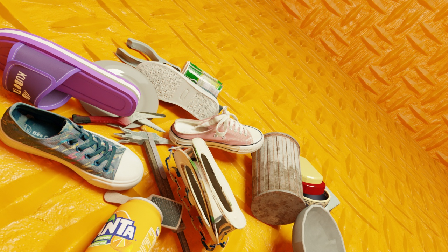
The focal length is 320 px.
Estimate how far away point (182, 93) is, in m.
0.766
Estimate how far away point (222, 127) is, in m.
0.699
